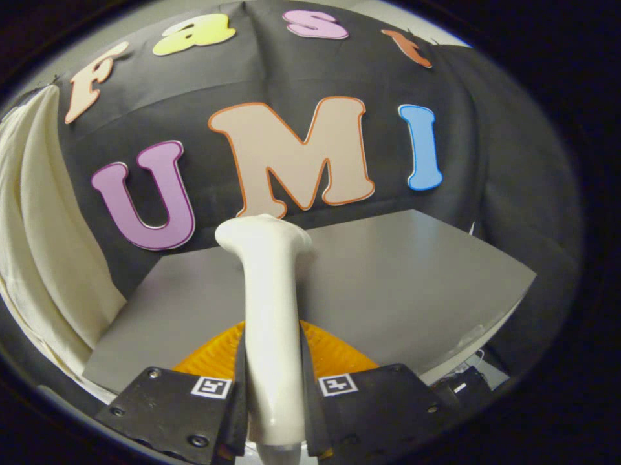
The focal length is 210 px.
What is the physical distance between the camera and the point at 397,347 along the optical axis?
138 millimetres

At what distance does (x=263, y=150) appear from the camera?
41.3 centimetres

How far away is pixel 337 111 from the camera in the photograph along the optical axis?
0.42 meters

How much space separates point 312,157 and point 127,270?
628mm

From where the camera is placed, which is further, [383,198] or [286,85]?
[383,198]

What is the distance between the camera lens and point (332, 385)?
0.193 ft

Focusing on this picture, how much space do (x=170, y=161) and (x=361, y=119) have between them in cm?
45.8

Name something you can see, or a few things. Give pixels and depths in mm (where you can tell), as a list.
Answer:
- orange ribbed disc (337, 355): 91 mm
- cream garment (46, 258)
- garment steamer (270, 310)
- grey desk (376, 284): 227 mm

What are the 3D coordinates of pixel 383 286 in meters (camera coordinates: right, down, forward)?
(0.084, 0.068, 0.222)

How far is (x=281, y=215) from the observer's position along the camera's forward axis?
1.598 ft

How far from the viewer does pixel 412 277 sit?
0.23 m

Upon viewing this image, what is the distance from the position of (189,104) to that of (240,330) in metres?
0.49

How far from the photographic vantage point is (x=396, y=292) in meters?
0.21

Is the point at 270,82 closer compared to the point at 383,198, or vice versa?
the point at 270,82

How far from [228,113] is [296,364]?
0.48 meters

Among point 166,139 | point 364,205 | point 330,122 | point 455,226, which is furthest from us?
point 455,226

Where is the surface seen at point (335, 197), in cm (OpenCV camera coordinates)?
(6.1, -9.5, 50.2)

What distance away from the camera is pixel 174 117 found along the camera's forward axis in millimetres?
323
